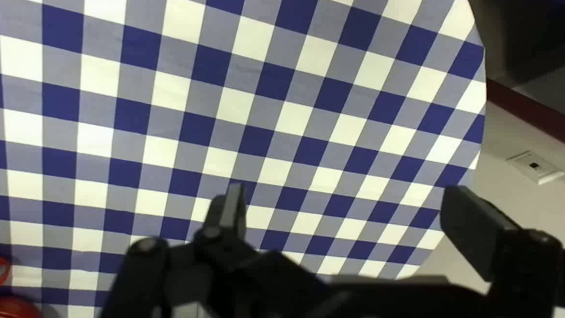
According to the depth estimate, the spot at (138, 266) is 9.8 cm from the camera.
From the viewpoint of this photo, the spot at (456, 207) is 15.1 cm away.
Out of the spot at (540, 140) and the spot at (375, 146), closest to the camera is the spot at (375, 146).
